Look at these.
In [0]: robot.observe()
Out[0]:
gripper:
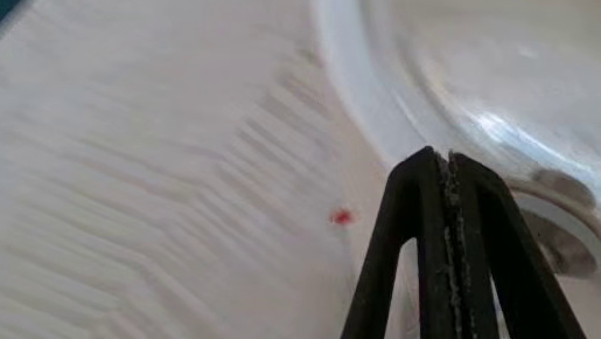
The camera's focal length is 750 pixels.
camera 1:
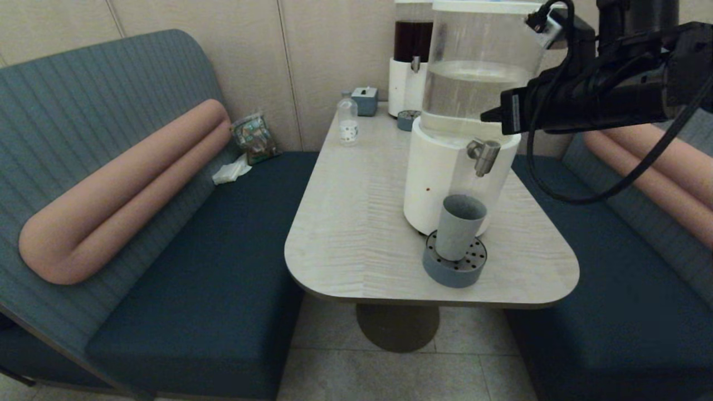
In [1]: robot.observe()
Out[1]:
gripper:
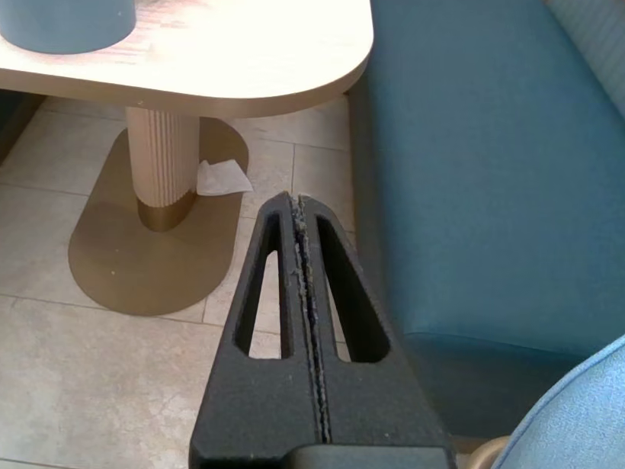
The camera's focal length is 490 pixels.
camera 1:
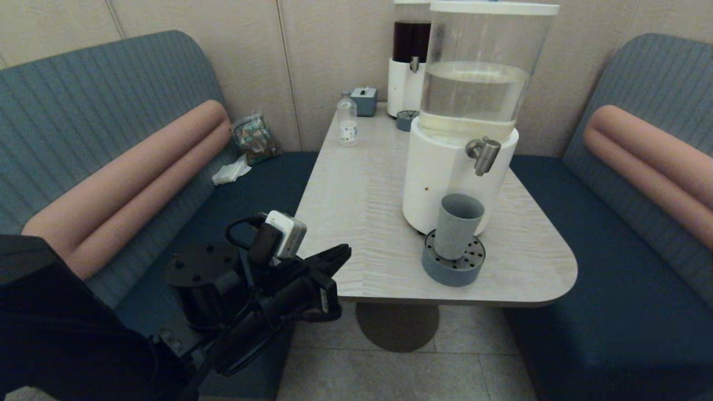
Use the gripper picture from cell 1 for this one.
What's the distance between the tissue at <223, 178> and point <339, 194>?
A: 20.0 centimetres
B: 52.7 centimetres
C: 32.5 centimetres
C
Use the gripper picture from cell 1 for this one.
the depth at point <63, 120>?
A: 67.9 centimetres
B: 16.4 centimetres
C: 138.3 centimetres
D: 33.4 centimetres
C
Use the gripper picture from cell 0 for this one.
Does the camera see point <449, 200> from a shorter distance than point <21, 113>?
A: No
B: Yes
B
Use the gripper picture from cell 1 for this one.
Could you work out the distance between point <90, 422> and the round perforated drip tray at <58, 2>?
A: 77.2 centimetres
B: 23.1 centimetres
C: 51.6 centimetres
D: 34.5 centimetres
A
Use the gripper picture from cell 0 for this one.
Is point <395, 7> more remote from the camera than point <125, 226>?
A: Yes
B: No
B
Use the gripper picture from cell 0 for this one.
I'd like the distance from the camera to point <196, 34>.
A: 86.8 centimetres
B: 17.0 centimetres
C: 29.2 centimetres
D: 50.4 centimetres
D
